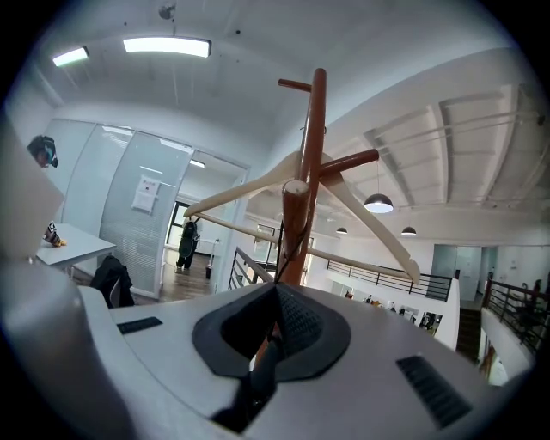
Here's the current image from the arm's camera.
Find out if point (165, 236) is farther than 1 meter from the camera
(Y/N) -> Y
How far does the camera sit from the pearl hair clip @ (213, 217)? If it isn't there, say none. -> none
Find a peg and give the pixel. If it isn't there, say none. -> (295, 194)
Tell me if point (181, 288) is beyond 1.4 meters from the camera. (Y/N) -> Y
